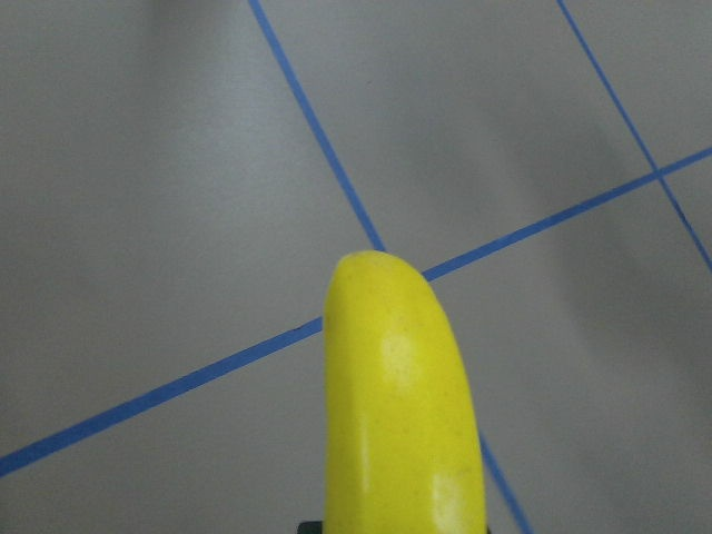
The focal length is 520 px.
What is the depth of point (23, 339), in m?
0.31
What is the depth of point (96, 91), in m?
0.37
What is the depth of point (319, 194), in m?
0.42
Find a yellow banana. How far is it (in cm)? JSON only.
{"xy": [404, 461], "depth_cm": 12.4}
